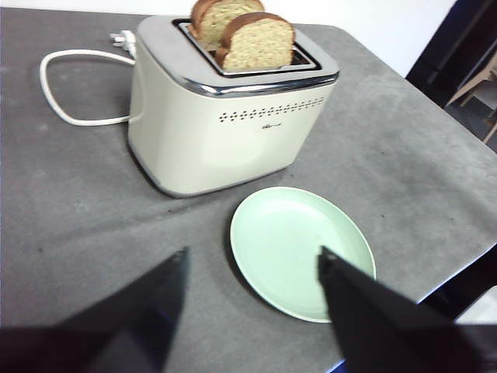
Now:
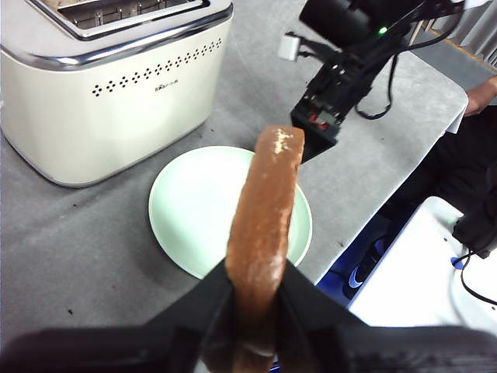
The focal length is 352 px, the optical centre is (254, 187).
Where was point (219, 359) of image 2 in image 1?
on the gripper
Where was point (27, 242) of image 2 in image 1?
[127, 232]
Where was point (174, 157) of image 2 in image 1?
[256, 190]
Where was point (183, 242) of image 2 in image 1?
[253, 264]
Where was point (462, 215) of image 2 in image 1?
out of view
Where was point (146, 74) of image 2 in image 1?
[260, 113]
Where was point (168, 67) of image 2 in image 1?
[278, 111]
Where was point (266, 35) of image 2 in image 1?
[350, 106]
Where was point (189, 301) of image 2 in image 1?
on the gripper
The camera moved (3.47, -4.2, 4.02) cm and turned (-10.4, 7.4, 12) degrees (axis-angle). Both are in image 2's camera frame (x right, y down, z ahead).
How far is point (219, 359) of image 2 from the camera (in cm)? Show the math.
Same point in image 1: it moves with the camera, so can't triangulate
Depth by eye ~ 9.1 cm
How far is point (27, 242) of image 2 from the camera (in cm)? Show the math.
Same point in image 1: (127, 232)
Lens distortion: small
With the camera's turn undone = (127, 232) rotated by (10.4, -7.4, -12) degrees = (81, 200)
Shift in x = 81 - 27 = 54 px
Pixels from centre = 81 - 254 = -173 px
Depth = (focal length * move right - pixels from centre * move ahead) / shift = (352 * 3.47 - (-173) * 4.02) / 54 = (1221.44 - (-695.46)) / 54 = 1916.9 / 54 = 35.5 cm
